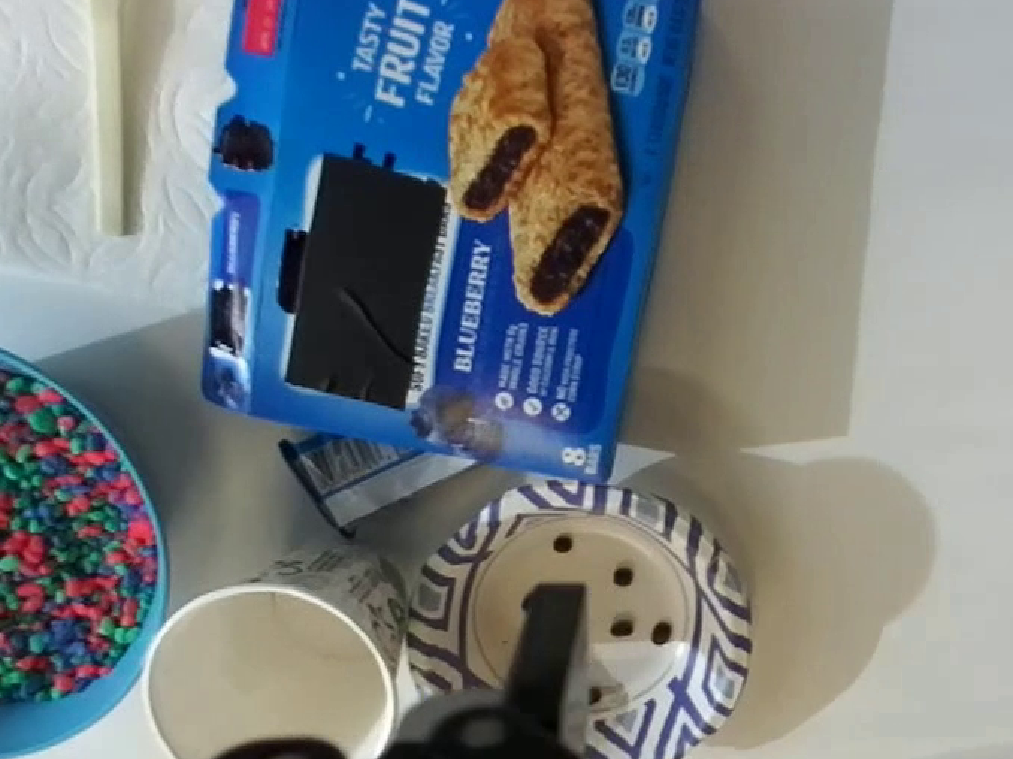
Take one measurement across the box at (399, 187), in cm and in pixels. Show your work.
Physical span ≈ 16.7 cm
Edges: (214, 159), (657, 228)
Apparent span = √((657 − 214)² + (228 − 159)²) = 448 px
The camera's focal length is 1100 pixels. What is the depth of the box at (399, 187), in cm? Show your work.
Depth = focal length × physical span ÷ apparent span = 1100 × 16.7 ÷ 448 = 41.0 cm
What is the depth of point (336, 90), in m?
0.403
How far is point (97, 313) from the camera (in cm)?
46.3
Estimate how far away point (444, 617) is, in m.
0.480
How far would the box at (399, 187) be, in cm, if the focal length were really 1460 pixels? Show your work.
Depth = focal length × physical span ÷ apparent span = 1460 × 16.7 ÷ 448 = 54.4 cm
